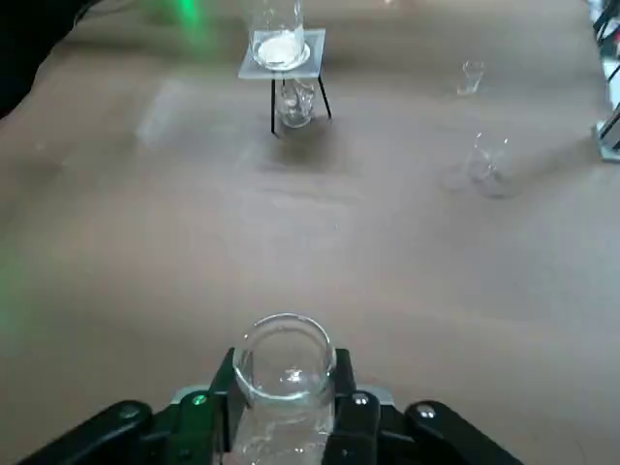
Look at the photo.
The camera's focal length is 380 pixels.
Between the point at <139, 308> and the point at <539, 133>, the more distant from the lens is the point at <539, 133>.
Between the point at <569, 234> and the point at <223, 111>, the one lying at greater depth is the point at <223, 111>.
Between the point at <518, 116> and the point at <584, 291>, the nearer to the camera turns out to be the point at <584, 291>.
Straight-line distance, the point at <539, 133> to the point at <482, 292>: 32.8 cm.
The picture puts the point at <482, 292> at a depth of 51.0 cm.
